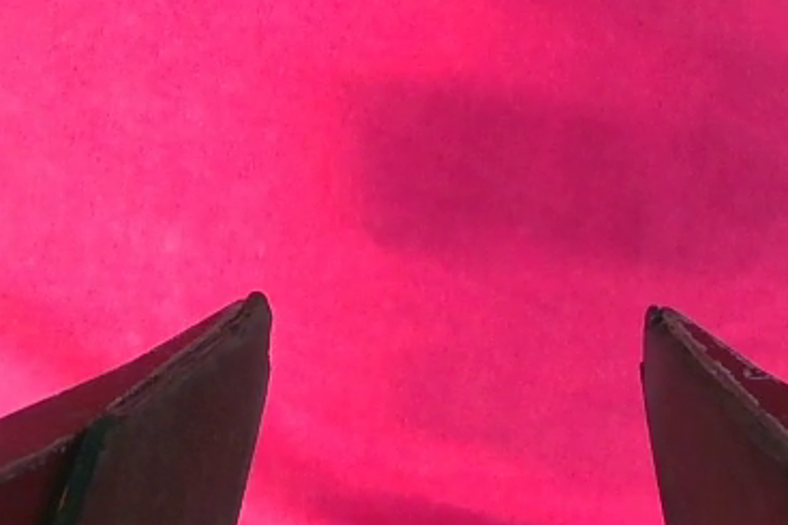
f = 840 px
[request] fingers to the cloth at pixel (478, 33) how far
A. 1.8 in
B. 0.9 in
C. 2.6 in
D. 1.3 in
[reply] C. 2.6 in
